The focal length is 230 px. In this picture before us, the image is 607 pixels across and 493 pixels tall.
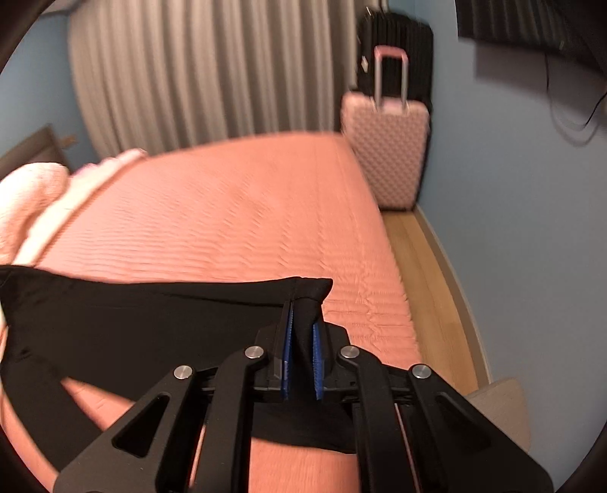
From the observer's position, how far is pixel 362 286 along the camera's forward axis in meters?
0.36

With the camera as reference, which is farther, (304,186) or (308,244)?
(304,186)

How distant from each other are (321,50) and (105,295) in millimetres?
1462

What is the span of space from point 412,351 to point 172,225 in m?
0.58

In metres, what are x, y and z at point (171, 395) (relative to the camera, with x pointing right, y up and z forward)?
(-0.040, -0.046, 0.053)

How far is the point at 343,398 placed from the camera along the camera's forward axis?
66mm

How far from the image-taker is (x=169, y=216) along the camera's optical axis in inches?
21.98

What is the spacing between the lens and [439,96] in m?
0.80

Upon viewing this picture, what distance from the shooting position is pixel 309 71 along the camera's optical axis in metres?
1.08

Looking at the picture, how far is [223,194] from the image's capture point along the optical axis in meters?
0.60

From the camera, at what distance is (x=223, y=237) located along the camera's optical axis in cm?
47.0

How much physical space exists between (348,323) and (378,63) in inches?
42.25

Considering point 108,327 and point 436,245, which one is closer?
point 108,327

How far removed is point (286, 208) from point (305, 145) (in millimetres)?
418

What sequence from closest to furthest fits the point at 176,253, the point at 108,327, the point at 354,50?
the point at 108,327 → the point at 176,253 → the point at 354,50

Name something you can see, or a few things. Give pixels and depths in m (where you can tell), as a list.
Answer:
- bed (247, 212): 0.527 m
- pants (152, 326)
- pink suitcase (387, 152): 1.063 m

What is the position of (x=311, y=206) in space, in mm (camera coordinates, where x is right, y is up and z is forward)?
(24, 91, 523)

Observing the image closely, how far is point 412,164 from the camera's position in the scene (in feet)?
3.59
